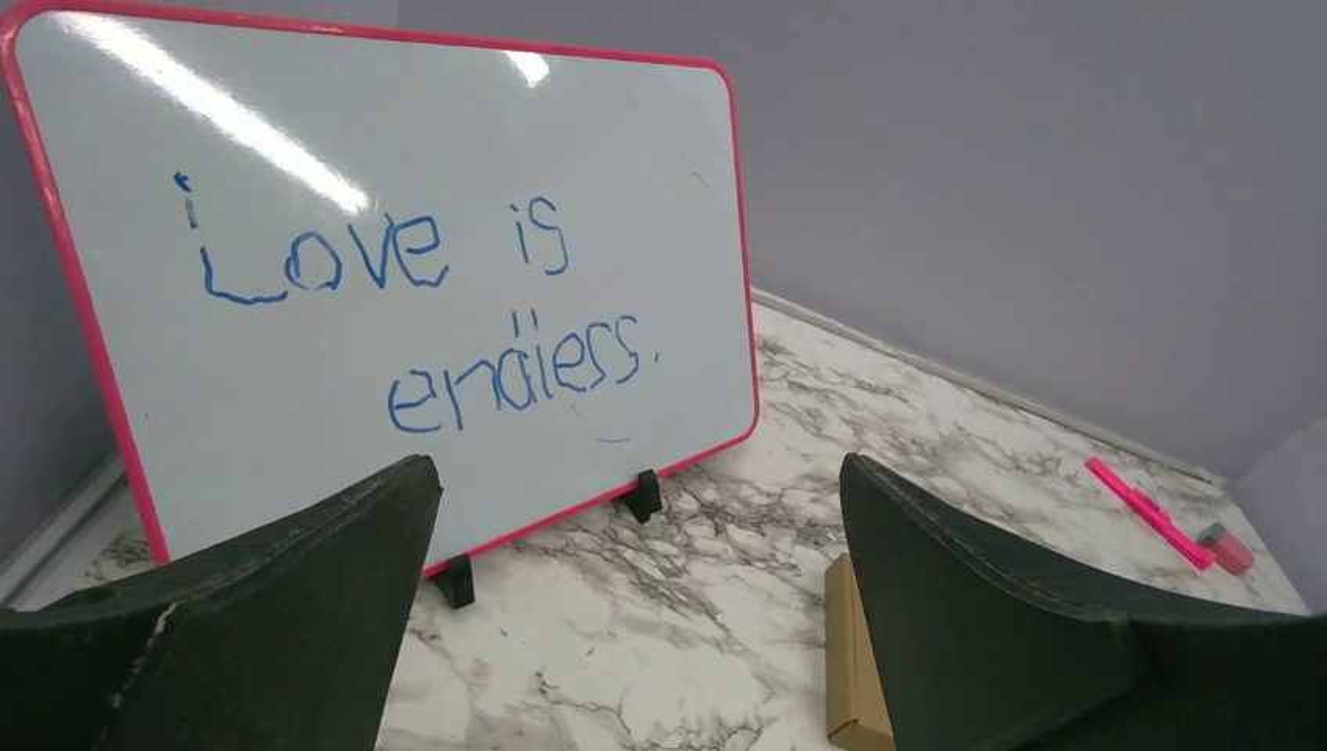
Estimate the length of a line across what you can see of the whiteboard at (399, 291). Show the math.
Real size ≈ 41.8 cm
Endpoints: (70, 280), (750, 303)
Size in pixels = √((750 − 70)² + (303 − 280)²) = 680 px
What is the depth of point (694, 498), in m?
0.544
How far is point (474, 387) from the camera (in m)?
0.404
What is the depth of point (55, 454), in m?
0.371
